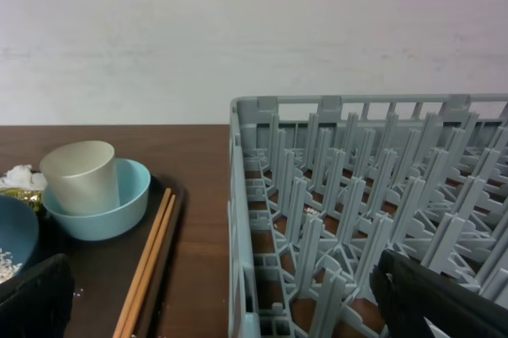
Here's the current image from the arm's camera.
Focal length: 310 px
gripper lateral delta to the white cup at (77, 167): left 15.0 cm
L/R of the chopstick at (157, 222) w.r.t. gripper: left
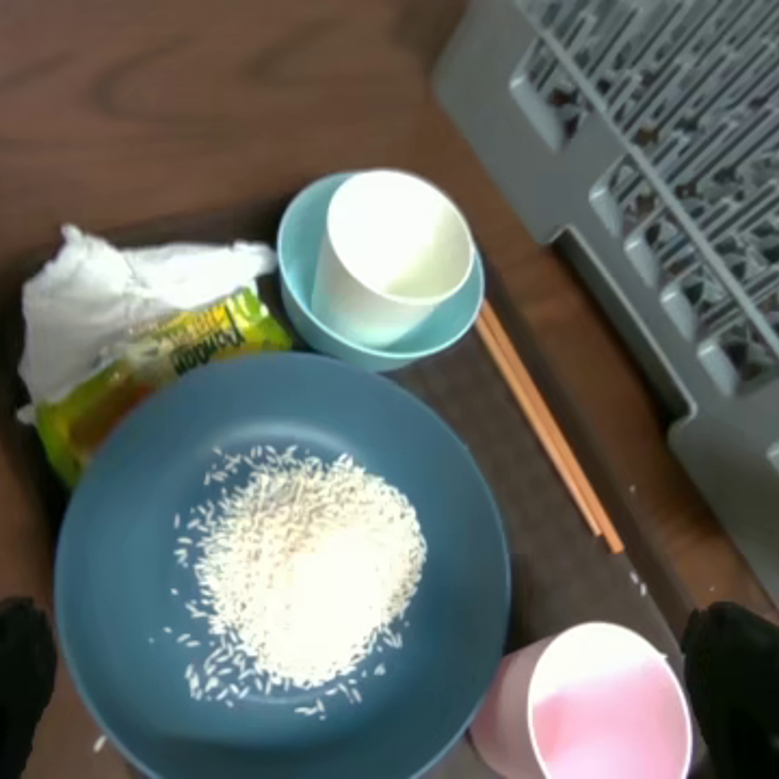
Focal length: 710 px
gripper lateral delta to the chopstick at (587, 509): right 13.0 cm
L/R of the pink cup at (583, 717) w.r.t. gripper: right
